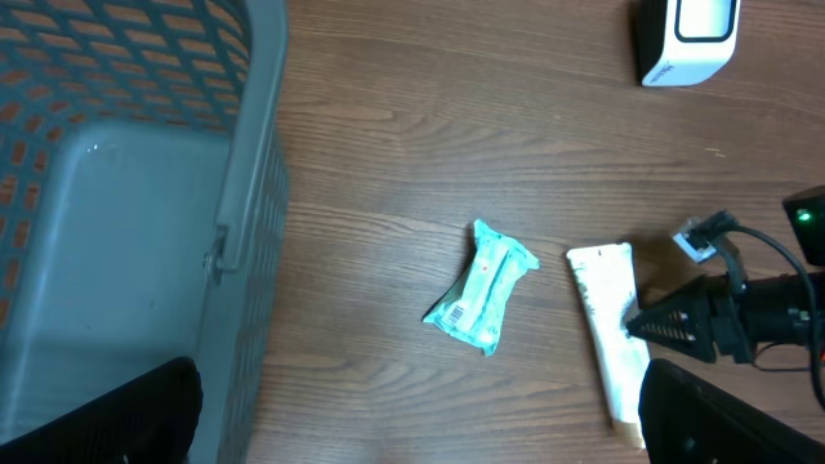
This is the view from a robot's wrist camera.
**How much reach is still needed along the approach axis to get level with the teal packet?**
around 29.0 cm

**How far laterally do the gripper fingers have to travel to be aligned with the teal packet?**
5.6 cm right

